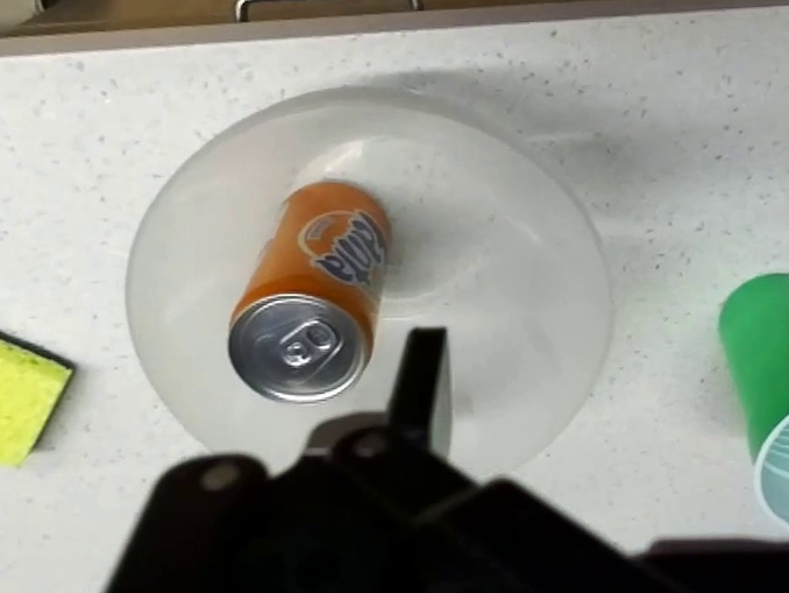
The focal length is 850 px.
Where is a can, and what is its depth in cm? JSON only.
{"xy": [325, 282], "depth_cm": 33.3}
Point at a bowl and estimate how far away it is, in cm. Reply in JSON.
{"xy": [511, 317], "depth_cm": 45.7}
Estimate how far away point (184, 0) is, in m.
0.61
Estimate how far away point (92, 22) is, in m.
0.57
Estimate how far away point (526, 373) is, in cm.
44.3
